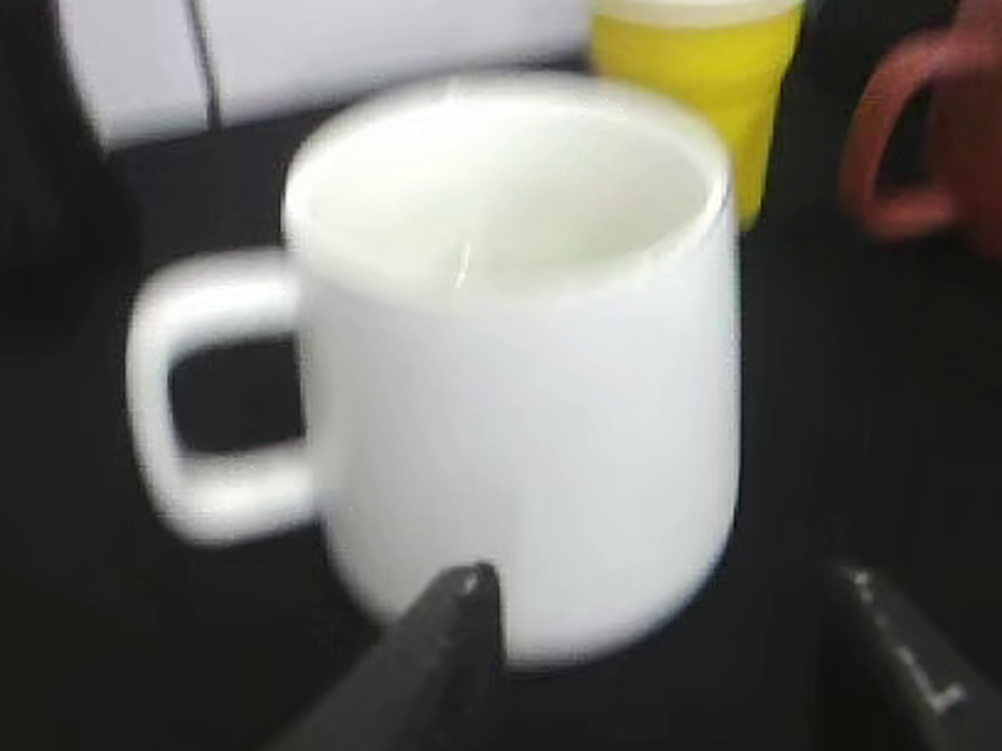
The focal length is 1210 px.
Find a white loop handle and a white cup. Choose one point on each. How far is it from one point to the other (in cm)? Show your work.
White loop handle: at (198, 306), depth ≈ 21.4 cm
White cup: at (565, 296), depth ≈ 20.1 cm
Gap across the image ≈ 6.5 cm
Depth gap = 21.4 − 20.1 = 1.3 cm
Total distance = √(gap across the image² + depth gap²) = √(6.5² + 1.3²) = 6.6 cm
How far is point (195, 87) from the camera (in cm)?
42.6
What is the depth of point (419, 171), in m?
0.246
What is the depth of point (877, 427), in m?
0.284
